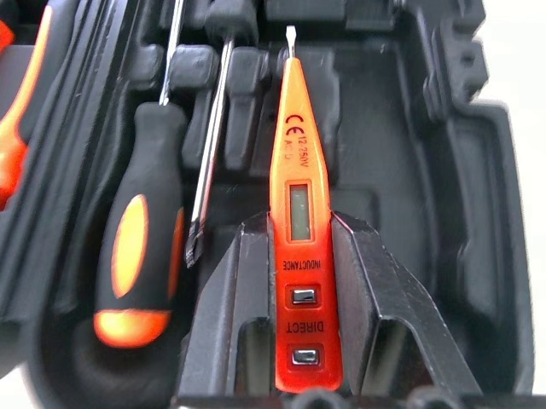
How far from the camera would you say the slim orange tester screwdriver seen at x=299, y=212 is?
It's roughly 94 millimetres from the lens.
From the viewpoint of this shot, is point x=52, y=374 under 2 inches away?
no
